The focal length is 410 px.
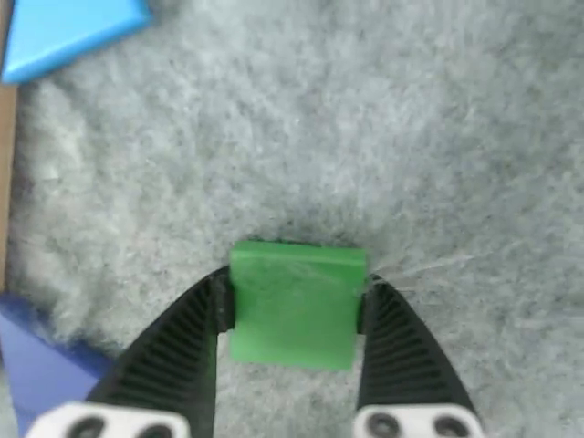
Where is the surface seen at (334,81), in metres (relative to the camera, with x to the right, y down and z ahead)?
(0.011, -0.031, 0.099)

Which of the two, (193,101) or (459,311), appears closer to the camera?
(193,101)

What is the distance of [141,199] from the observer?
0.351 ft

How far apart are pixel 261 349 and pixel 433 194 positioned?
6.1 cm

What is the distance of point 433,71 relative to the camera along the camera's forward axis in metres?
0.100

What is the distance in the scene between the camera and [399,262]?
11.5cm

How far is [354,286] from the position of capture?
106 mm

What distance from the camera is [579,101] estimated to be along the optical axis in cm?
10.3

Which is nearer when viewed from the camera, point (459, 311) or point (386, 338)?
point (386, 338)

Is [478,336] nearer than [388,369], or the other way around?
[388,369]

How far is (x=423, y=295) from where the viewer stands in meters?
0.119

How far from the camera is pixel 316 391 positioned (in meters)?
0.131

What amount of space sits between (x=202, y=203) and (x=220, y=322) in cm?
3.1

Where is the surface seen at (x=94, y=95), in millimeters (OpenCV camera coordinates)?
(-45, -28, 98)

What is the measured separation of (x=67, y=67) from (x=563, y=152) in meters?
0.123

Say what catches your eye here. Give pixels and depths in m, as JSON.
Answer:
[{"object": "grey carpet", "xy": [411, 136], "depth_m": 0.104}, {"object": "green square", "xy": [294, 305], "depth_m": 0.108}]

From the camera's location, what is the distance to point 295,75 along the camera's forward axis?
0.098m
